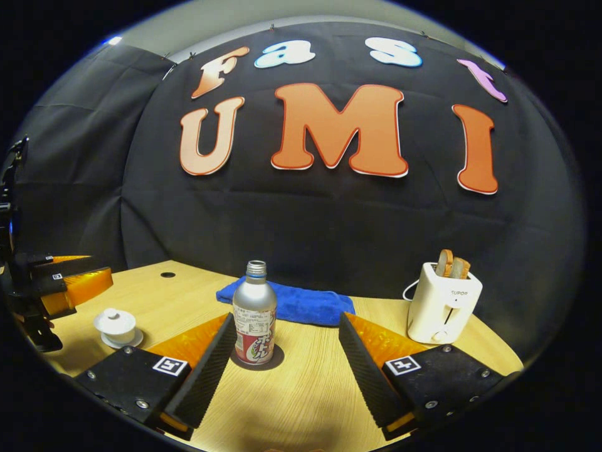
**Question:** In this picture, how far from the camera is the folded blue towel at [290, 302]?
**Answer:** That's 408 millimeters.

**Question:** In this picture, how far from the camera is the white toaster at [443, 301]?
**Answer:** That's 245 millimeters.

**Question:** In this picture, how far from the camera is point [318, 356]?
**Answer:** That's 256 millimeters.

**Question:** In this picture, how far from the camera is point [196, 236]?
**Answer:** That's 575 millimeters.

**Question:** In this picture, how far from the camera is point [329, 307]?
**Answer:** That's 380 millimeters.

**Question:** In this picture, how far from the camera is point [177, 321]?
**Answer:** That's 290 millimeters.

